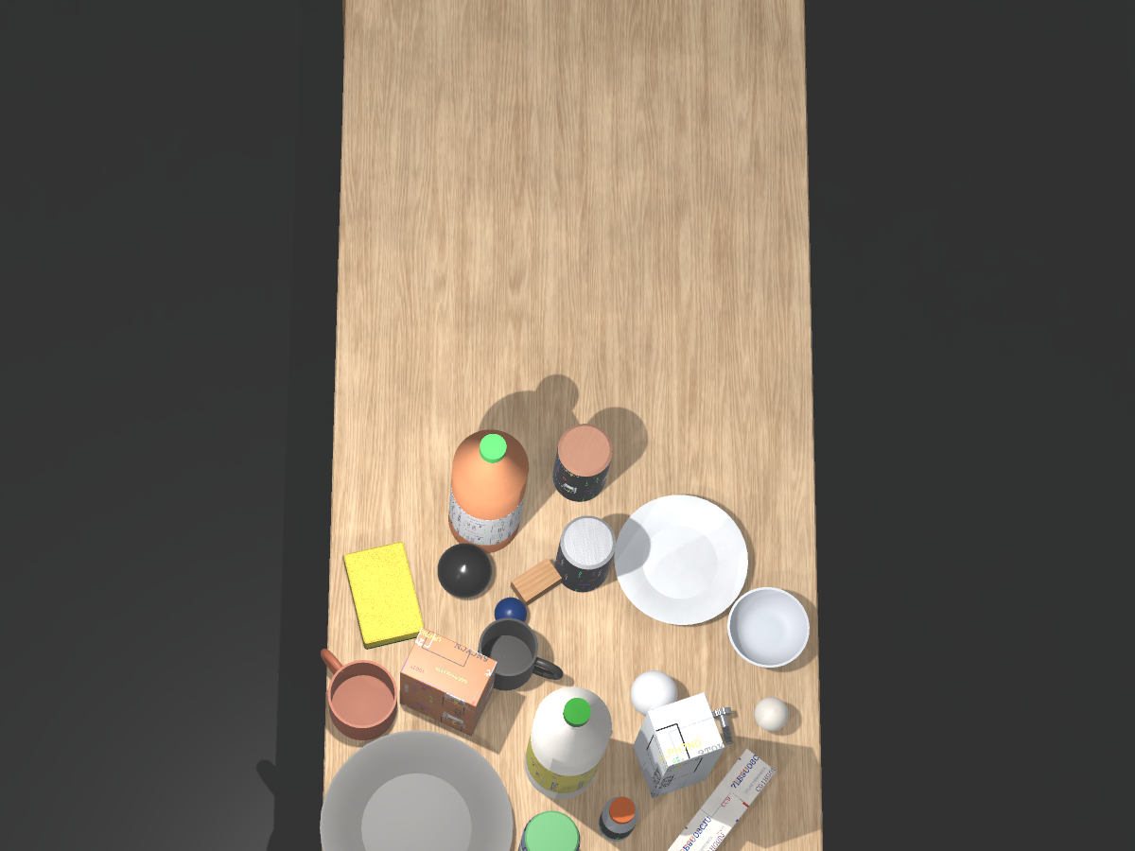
* **the bottle near column 487, row 490 depth from viewpoint:** 3.37 meters
* **pixel column 829, row 776 depth beyond the bolt near column 724, row 722:** 0.92 meters
* **closest to lens, pixel column 174, row 116 or the ball near column 653, row 691:** The ball near column 653, row 691
* **closest between pixel column 351, row 750 and pixel column 1077, row 746:** Pixel column 351, row 750
* **depth of pixel column 328, row 803:** 3.48 meters
